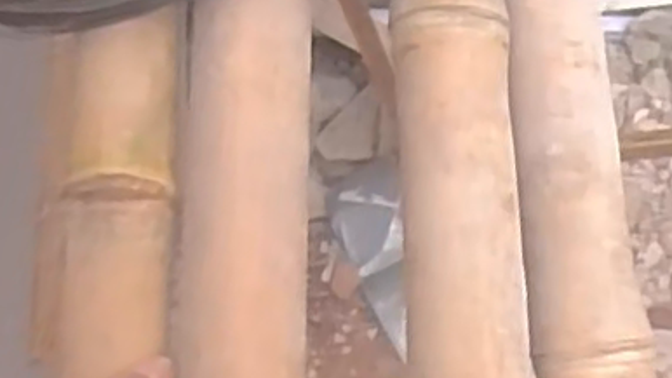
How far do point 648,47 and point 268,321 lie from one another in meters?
2.103

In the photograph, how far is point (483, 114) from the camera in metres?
0.504

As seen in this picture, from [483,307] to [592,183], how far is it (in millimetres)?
93

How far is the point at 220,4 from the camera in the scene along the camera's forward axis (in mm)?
515

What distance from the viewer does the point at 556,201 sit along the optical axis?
1.692 feet

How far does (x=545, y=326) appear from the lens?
506mm

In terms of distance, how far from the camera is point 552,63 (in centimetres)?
52.8

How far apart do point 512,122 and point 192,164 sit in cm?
16.9

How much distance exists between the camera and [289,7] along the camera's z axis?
521mm

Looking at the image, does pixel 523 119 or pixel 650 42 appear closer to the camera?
pixel 523 119

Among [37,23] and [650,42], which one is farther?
[650,42]

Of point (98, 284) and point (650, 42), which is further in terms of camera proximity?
point (650, 42)

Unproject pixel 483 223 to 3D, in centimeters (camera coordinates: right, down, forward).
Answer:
(7.2, 1.7, 48.8)

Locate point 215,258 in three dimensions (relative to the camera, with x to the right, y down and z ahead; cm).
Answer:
(-5.8, 3.3, 49.4)

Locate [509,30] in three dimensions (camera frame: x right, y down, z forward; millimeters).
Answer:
(93, -85, 529)

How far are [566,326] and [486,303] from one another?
0.160ft

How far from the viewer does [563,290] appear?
50.6cm

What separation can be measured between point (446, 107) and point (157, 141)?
5.83 inches

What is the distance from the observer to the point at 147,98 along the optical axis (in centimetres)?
51.6

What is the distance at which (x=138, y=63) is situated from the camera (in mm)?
515

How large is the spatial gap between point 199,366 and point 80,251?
3.13 inches
